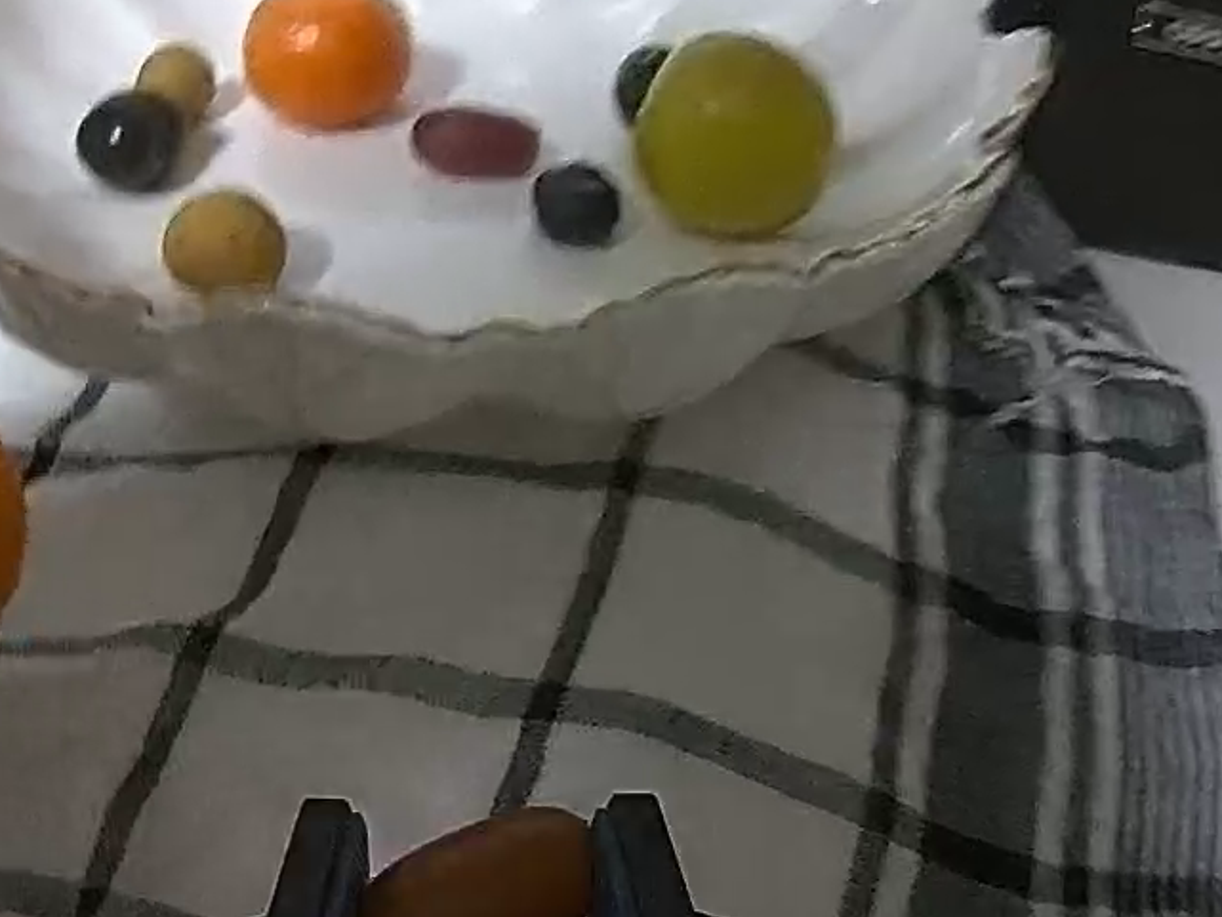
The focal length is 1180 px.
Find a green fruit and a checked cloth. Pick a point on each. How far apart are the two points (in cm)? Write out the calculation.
Green fruit: at (729, 134), depth ≈ 24.3 cm
Checked cloth: at (898, 609), depth ≈ 21.1 cm
Offset in the image plane ≈ 10.3 cm
Depth offset = 24.3 - 21.1 = 3.2 cm
Straight-line distance = √(offset in the image plane² + depth offset²) = √(10.3² + 3.2²) = 10.8 cm
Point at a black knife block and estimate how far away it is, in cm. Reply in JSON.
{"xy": [1163, 134], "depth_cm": 25.7}
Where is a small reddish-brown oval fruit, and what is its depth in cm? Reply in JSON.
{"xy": [485, 900], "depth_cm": 11.6}
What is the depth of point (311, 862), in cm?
11.0
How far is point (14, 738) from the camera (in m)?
0.19
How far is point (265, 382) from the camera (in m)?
0.19
